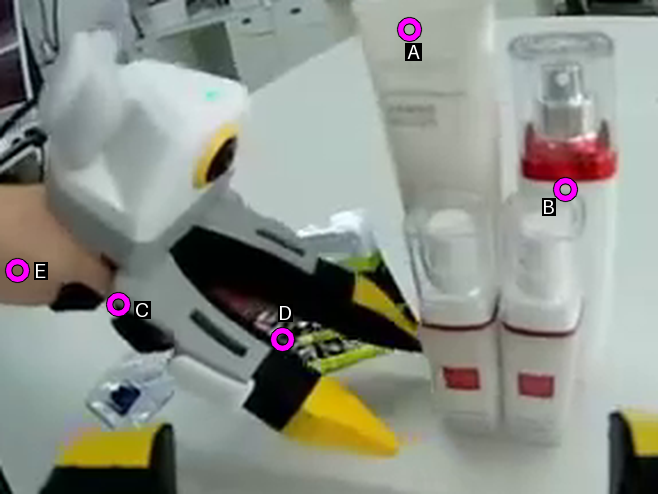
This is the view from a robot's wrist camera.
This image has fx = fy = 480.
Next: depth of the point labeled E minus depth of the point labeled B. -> 2.7 cm
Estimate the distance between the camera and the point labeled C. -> 17.6 cm
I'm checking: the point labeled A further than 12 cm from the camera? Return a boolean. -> true
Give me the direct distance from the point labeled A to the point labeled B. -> 8.2 cm
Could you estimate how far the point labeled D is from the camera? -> 29.9 cm
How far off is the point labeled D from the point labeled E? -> 16.7 cm
